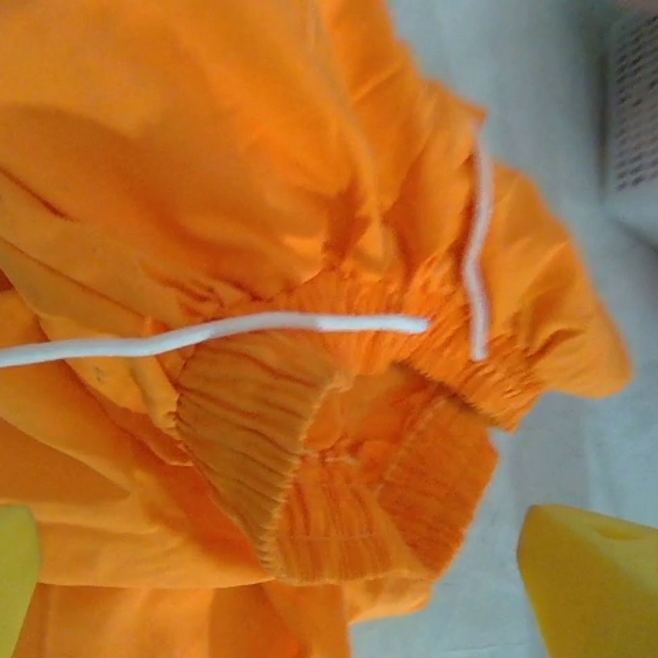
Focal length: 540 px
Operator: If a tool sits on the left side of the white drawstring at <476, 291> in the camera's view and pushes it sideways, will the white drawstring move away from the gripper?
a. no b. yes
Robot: b.
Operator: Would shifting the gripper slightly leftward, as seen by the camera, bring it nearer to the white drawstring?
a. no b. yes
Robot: a.
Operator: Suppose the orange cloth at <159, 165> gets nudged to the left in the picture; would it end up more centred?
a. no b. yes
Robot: a.
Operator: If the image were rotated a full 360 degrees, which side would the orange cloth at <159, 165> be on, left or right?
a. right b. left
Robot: b.
